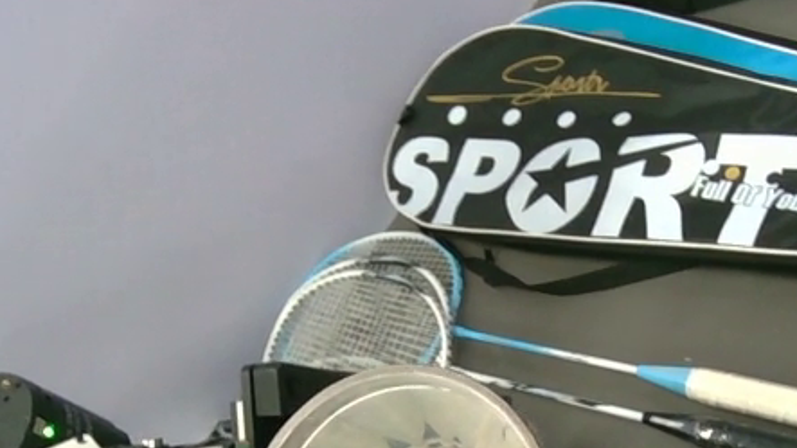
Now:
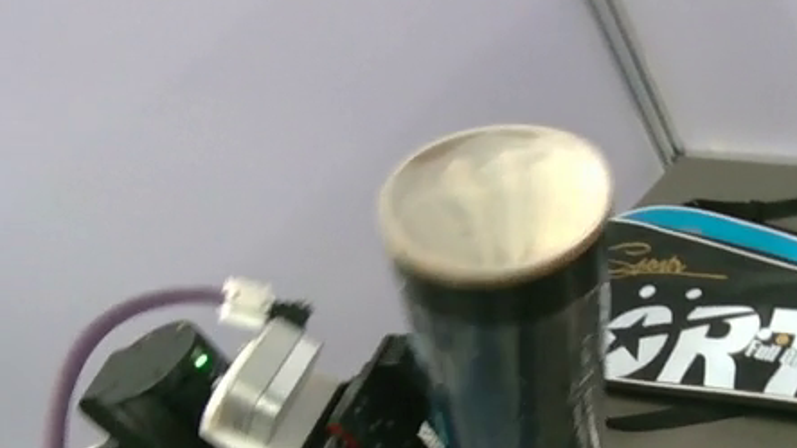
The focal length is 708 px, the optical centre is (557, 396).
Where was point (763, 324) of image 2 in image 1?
[709, 155]
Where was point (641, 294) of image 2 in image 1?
[559, 123]
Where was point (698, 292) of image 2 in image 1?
[628, 117]
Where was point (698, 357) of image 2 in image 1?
[637, 201]
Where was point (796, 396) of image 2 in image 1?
[754, 245]
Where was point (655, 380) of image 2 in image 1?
[590, 234]
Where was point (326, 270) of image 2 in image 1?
[169, 140]
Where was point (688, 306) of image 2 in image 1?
[617, 137]
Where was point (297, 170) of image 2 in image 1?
[90, 6]
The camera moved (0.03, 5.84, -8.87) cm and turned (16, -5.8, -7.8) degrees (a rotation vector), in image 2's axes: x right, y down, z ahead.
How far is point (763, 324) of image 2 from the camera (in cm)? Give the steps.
In image 1: (709, 155)
Lens distortion: small
Without the rotation = (709, 155) rotated by (-16, 5.8, 7.8) degrees = (794, 384)
Parallax in y = 384 - 324 = 60 px
Pixels from centre = 384 - 396 = -12 px
Depth = (focal length * move down - pixels from centre * move ahead) / parallax = (708 * 5.84 - (-12) * (-8.87)) / 60 = (4134.72 - 106.44) / 60 = 4028.28 / 60 = 67.1 cm
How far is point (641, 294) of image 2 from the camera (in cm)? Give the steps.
In image 1: (559, 123)
Lens distortion: small
Without the rotation = (559, 123) rotated by (-16, 5.8, 7.8) degrees = (651, 339)
Parallax in y = 339 - 294 = 45 px
Pixels from centre = 339 - 396 = -57 px
Depth = (focal length * move down - pixels from centre * move ahead) / parallax = (708 * 5.84 - (-57) * (-8.87)) / 45 = (4134.72 - 505.59) / 45 = 3629.13 / 45 = 80.6 cm
